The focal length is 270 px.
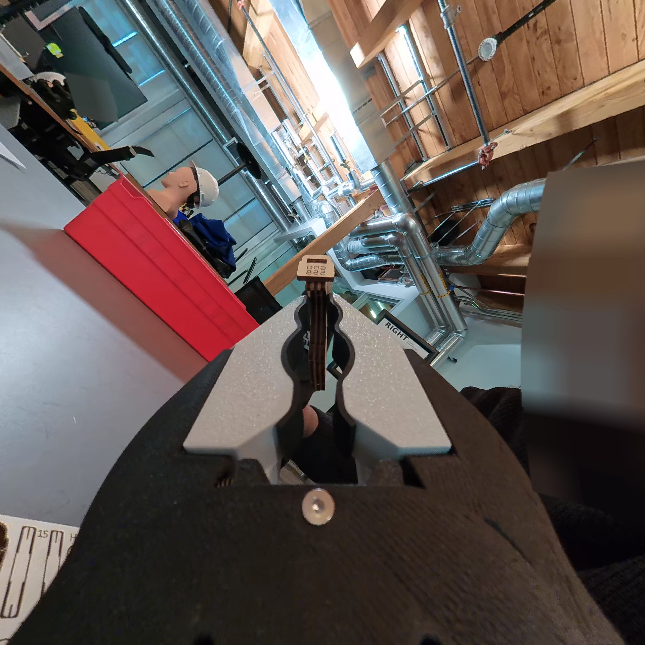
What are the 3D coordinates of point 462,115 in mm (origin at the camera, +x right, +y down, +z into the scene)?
(1297, -1928, 2515)

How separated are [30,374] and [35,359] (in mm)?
15

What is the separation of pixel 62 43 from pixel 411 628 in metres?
6.918

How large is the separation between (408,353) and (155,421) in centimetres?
7.8

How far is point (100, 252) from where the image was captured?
1.184 ft

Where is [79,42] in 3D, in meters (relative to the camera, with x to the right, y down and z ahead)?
(-3.648, -4.213, 4.067)

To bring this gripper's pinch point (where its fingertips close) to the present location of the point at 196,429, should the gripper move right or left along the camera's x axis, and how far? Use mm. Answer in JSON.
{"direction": "left", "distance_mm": 32}

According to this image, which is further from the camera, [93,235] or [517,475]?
[93,235]

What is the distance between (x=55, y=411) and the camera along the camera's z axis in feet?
0.473

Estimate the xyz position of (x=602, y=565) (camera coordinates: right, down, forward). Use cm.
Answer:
(24.1, 20.9, 23.3)

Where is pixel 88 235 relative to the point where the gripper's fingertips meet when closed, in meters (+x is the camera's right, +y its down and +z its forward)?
(-0.305, -0.099, 0.199)

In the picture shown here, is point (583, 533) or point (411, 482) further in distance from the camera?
point (583, 533)

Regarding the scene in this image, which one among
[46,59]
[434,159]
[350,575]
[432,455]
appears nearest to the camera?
[350,575]

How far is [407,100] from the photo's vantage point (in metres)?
2.796

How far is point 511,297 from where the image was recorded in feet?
10.329

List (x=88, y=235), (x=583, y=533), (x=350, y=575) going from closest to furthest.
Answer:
(x=350, y=575) < (x=583, y=533) < (x=88, y=235)

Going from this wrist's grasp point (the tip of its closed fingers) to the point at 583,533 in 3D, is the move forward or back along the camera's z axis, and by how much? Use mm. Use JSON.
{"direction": "forward", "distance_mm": 94}

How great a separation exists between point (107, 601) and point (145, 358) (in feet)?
0.912

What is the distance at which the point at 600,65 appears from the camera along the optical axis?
169.6 centimetres

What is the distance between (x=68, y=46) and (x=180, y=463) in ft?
22.488

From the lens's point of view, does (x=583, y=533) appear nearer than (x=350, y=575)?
No

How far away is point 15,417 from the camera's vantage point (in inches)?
4.91

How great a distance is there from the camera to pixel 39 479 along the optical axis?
0.114 meters

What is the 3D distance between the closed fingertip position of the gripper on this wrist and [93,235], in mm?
373

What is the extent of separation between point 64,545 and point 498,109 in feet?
10.691

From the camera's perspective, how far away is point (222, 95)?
436.9 cm

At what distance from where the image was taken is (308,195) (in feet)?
14.943
